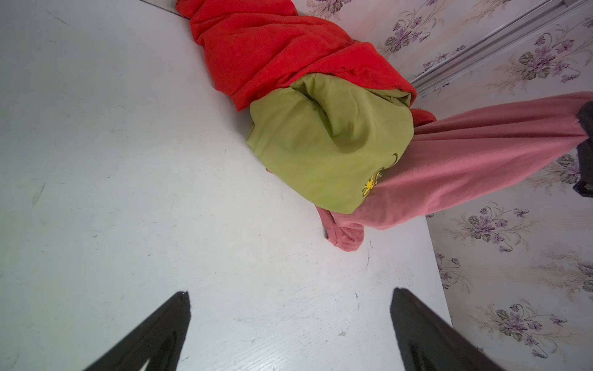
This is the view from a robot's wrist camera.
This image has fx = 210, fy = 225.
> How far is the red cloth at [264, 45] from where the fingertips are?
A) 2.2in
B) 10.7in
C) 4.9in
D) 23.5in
B
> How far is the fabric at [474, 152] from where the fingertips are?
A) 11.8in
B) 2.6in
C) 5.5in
A
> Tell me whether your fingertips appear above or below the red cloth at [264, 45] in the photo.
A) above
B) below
B
